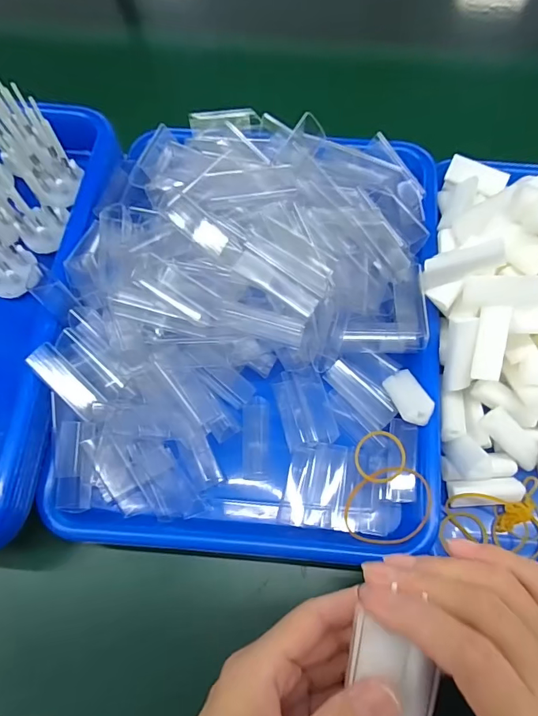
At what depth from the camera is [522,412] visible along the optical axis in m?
0.273

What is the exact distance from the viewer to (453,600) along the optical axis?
165mm

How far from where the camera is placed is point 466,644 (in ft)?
0.473

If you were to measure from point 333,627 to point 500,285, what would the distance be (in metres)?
0.224

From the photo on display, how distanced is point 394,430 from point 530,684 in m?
0.169

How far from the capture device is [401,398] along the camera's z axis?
0.922 feet

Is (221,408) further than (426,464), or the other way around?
(221,408)

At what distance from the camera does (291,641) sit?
18.2cm

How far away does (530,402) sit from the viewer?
0.268 metres

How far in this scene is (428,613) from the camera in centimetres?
15.4

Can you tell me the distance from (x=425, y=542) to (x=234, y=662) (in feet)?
0.414

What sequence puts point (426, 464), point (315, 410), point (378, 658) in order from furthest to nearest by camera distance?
point (315, 410) → point (426, 464) → point (378, 658)

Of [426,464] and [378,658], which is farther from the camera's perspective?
[426,464]

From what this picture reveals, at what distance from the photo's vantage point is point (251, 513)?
28.2 cm

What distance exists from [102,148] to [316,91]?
2.218 metres

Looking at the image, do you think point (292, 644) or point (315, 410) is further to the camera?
point (315, 410)

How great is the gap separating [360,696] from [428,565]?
0.065 meters

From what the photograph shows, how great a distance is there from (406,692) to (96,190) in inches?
14.49

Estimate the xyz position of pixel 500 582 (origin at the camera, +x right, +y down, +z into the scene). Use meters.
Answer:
(0.102, 0.099, 0.171)

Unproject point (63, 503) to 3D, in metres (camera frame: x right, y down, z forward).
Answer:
(-0.123, 0.091, 0.266)

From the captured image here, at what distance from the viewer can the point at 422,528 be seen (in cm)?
24.6

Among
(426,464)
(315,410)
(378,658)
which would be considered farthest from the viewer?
(315,410)

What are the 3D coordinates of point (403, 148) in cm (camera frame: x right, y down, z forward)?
(11.0, -16.1, 37.8)
